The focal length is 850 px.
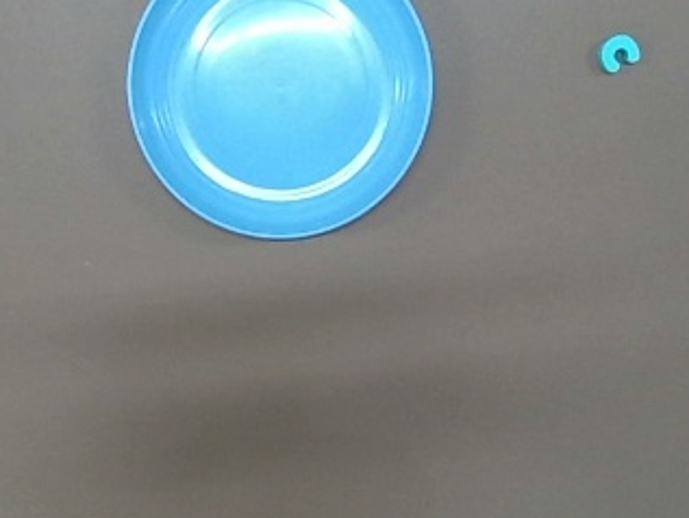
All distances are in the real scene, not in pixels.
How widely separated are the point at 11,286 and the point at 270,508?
0.808 feet

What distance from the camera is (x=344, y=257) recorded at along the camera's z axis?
1.928ft

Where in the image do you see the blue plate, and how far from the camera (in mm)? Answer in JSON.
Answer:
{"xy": [281, 83], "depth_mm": 558}

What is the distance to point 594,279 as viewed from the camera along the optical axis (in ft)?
1.978

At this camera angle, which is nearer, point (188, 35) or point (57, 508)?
point (188, 35)

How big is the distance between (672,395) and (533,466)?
4.34 inches

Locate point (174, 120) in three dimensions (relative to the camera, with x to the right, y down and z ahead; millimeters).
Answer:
(-113, -92, 553)

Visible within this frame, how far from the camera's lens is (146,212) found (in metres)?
0.572

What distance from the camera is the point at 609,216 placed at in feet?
1.954

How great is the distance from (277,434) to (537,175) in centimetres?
25.7

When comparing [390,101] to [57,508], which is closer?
[390,101]

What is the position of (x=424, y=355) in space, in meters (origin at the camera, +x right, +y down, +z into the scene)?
(0.055, 0.068, 0.604)

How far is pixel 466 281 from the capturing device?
0.597 meters

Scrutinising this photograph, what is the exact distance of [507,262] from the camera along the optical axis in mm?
596

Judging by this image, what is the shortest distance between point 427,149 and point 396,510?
263mm

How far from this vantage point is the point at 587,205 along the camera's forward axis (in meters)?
0.593

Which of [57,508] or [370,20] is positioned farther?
[57,508]

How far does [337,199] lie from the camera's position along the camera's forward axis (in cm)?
56.8
